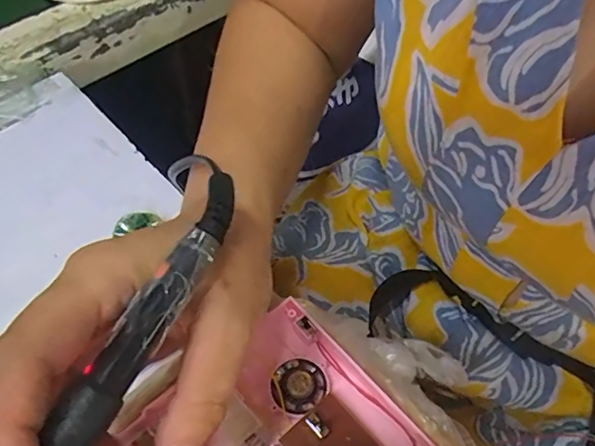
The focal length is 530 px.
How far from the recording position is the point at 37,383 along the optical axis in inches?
5.58

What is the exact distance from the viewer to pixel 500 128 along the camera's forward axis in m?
0.223

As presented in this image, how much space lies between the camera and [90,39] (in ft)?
1.492

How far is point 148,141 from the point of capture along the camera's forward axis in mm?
790

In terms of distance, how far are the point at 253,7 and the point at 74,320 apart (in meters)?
0.264

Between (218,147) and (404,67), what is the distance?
0.321 feet

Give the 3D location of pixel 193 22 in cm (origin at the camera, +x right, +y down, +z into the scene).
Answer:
(-9.8, -18.7, 51.7)

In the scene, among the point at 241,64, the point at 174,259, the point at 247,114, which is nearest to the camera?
the point at 174,259

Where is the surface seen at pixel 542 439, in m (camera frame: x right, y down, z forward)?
(0.166, 0.147, 0.341)

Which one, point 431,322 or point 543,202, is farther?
point 431,322

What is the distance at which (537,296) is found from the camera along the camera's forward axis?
297 mm

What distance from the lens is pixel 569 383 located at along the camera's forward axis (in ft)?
1.123

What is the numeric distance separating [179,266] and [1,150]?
28.8cm

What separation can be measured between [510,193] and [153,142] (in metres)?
0.648

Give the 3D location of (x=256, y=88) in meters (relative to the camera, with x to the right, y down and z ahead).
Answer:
(-0.023, -0.076, 0.308)

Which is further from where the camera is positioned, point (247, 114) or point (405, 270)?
point (405, 270)

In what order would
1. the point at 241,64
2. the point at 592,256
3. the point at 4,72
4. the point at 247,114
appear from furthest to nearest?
the point at 4,72 → the point at 241,64 → the point at 247,114 → the point at 592,256

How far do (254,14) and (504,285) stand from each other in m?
0.232

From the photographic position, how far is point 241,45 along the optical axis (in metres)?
0.344

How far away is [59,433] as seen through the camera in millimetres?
148

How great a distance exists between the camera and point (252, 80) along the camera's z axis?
12.40 inches

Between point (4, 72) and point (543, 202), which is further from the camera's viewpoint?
point (4, 72)

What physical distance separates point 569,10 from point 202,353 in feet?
0.596
